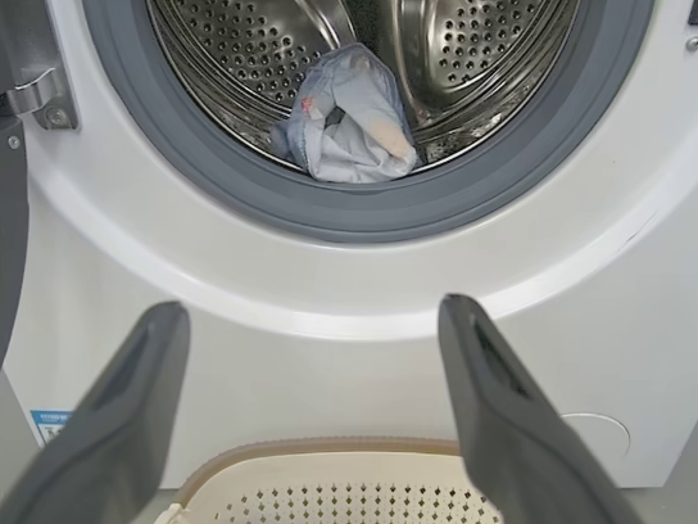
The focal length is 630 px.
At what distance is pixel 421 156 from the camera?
49.0cm

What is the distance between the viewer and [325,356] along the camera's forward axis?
1.572 feet

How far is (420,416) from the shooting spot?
20.54 inches

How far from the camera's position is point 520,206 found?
424 mm

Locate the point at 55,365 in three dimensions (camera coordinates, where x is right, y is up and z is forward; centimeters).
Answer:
(-22.2, -7.8, 47.8)

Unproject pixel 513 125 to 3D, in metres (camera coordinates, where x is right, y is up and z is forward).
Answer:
(0.111, 0.093, 0.427)

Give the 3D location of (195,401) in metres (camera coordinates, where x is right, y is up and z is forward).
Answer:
(-0.122, -0.109, 0.505)

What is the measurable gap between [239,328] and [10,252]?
169 millimetres

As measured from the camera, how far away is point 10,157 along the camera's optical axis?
1.081ft

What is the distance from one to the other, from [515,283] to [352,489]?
21.0 centimetres

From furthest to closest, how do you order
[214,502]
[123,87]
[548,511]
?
1. [214,502]
2. [123,87]
3. [548,511]

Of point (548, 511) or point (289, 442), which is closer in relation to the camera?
point (548, 511)

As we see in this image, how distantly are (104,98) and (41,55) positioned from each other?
1.66 inches

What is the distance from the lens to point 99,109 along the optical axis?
0.376 metres

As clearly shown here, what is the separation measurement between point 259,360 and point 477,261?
0.176 m

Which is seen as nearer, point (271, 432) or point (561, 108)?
point (561, 108)

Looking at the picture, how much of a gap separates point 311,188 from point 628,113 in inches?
8.40

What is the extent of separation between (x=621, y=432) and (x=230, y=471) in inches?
12.54

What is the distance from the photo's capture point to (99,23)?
343 mm

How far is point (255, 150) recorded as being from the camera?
1.575 ft

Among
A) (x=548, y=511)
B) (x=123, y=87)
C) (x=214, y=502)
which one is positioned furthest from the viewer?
(x=214, y=502)

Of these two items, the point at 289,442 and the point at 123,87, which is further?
the point at 289,442

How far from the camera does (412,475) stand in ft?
1.672
